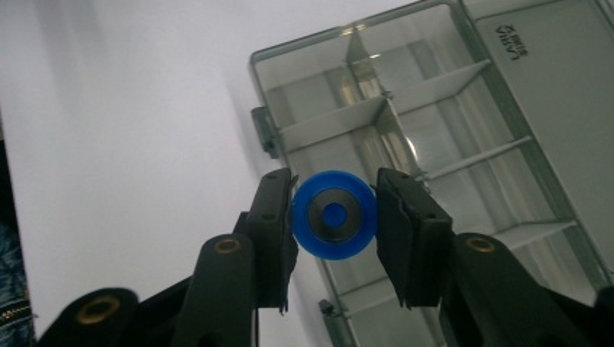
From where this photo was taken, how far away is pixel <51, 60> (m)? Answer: 0.218 metres.
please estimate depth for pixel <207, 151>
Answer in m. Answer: 0.206 metres.
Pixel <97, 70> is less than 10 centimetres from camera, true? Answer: No.
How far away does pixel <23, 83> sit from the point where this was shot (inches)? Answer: 8.5 inches.
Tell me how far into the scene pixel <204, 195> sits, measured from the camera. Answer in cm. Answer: 20.0 centimetres.
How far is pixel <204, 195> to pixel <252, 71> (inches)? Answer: 3.3 inches.
